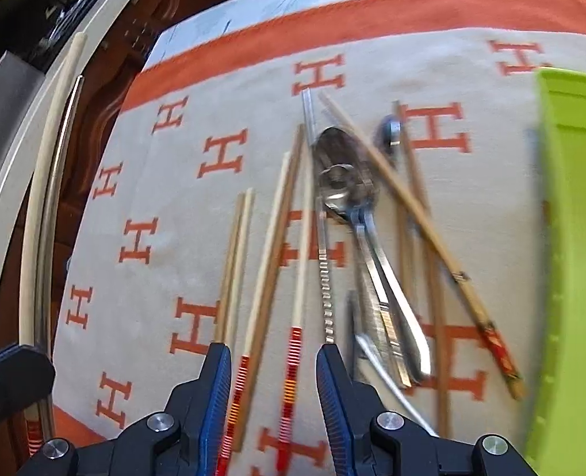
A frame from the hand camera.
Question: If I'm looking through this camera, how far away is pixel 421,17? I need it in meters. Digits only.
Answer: 0.261

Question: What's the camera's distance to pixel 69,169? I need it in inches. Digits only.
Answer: 17.7

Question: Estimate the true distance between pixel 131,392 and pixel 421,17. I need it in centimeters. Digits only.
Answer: 41.6

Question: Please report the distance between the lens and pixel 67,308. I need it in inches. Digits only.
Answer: 13.1

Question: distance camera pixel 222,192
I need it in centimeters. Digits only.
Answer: 28.1

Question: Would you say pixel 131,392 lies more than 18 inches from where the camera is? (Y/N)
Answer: N

